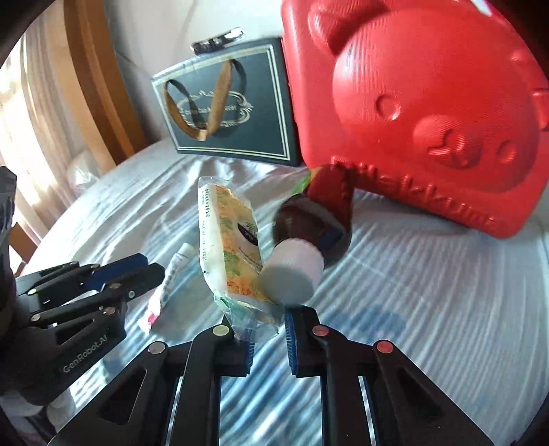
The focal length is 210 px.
depth of the yellow-green plastic packet
Measure in mm. Format: JSON -> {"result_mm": 99}
whats closer to the camera the point at 116,244 or the white cap
Format: JSON -> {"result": "white cap"}
Using depth, how far is the point at 246,270 from the point at 231,409 in mm? Format: JSON -> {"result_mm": 117}
